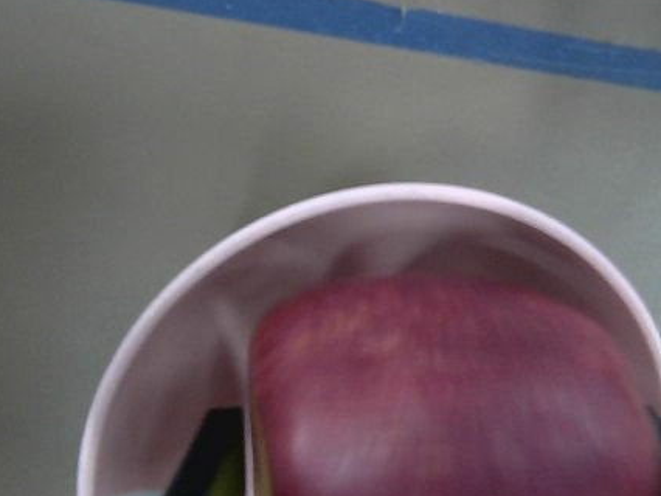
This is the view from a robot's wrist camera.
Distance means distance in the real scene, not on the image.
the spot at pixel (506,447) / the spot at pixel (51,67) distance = 128 millimetres
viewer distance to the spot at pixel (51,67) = 168 millimetres
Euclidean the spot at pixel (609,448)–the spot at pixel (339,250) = 81 millimetres
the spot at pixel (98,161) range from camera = 174 millimetres
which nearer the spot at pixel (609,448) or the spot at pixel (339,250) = The spot at pixel (609,448)
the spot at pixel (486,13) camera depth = 177 millimetres
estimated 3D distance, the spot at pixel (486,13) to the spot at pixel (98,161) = 99 millimetres
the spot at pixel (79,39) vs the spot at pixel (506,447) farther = The spot at pixel (79,39)
